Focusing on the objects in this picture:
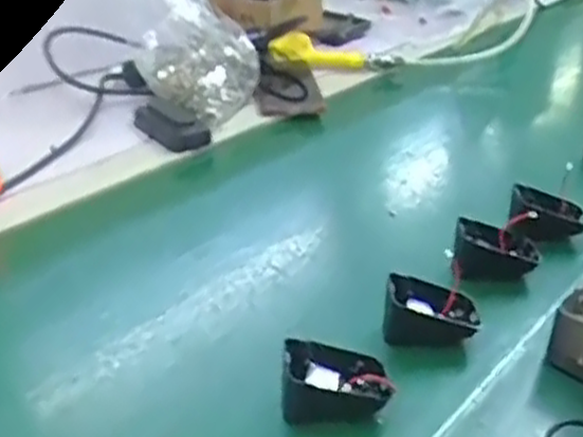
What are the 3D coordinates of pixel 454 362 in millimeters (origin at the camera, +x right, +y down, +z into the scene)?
(117, 103, 562)

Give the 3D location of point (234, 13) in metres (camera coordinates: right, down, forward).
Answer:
(-0.082, -0.294, 1.128)

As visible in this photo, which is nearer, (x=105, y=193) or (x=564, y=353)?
(x=564, y=353)

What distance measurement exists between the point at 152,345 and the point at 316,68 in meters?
0.67

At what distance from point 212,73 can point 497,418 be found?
0.55 meters

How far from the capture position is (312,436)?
0.49 metres

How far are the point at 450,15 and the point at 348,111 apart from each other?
233mm

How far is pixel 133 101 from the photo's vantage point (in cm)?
93.2

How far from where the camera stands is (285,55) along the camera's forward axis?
1.10 metres

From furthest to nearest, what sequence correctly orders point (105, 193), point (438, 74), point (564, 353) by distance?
point (438, 74), point (105, 193), point (564, 353)

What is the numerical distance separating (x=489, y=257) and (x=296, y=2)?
63.8 centimetres

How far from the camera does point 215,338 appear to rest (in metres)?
0.57

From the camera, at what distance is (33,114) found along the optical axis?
894 mm

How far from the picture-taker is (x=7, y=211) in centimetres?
72.3

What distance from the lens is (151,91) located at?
0.93 metres

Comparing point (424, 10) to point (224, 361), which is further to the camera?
point (424, 10)

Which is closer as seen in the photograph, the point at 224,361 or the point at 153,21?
the point at 224,361

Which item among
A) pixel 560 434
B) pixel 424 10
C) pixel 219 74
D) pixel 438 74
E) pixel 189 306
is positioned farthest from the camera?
pixel 424 10

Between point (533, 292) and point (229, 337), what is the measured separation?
24.9 centimetres

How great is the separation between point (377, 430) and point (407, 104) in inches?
28.32

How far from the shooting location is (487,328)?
58.6 centimetres

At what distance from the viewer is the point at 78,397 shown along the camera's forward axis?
54.6cm

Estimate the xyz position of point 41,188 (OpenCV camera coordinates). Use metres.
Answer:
(-0.237, -0.028, 0.756)
